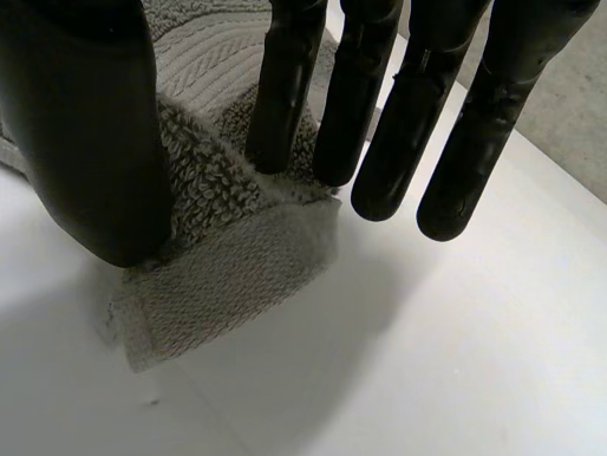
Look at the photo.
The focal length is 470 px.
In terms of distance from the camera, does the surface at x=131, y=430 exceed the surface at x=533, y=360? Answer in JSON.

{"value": false}

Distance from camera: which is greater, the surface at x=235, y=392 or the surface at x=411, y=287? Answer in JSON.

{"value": "surface at x=411, y=287"}

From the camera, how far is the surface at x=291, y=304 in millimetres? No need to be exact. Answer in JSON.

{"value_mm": 137}

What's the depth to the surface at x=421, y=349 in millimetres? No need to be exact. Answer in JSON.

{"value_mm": 152}

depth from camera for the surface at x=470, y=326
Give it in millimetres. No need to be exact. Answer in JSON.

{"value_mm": 175}

